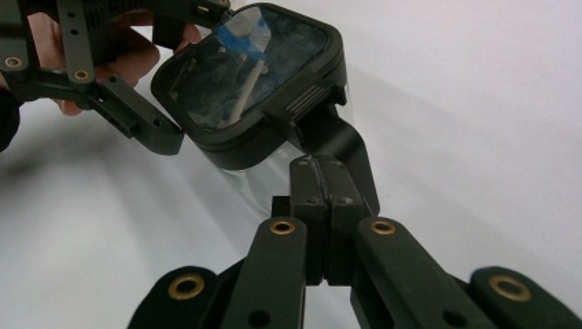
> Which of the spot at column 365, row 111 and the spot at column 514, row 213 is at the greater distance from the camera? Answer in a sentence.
Ranking the spot at column 365, row 111 and the spot at column 514, row 213 by depth, the farther comes out as the spot at column 365, row 111.
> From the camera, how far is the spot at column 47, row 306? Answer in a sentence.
The camera is separated from the spot at column 47, row 306 by 193 millimetres.
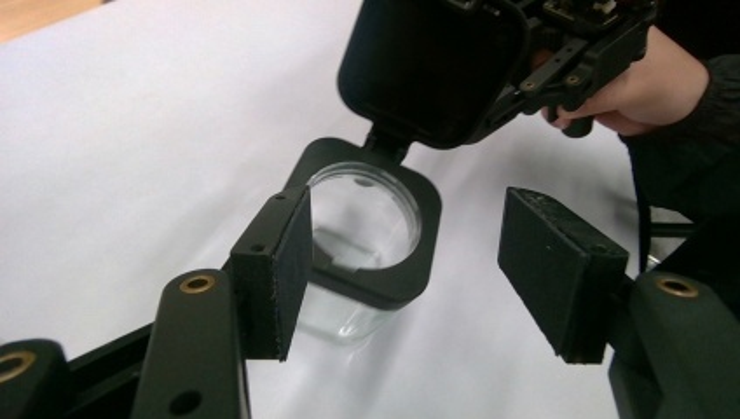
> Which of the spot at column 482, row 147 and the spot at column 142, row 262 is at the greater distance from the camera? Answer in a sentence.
Ranking the spot at column 482, row 147 and the spot at column 142, row 262 by depth, the farther comes out as the spot at column 482, row 147.
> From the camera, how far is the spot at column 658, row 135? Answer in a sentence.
The camera is separated from the spot at column 658, row 135 by 270 millimetres.
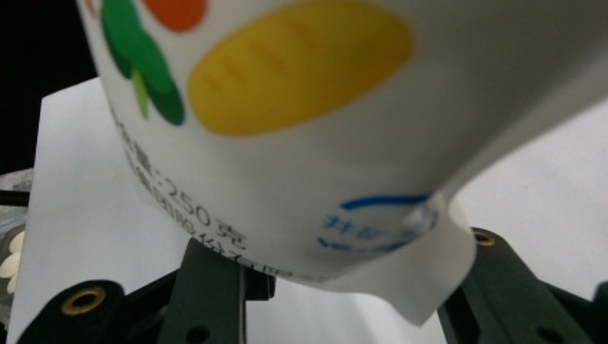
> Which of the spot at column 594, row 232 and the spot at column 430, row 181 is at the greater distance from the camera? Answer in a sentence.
Ranking the spot at column 594, row 232 and the spot at column 430, row 181 by depth, the farther comes out as the spot at column 594, row 232.
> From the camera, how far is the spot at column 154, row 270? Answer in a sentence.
The camera is separated from the spot at column 154, row 270 by 168 millimetres.
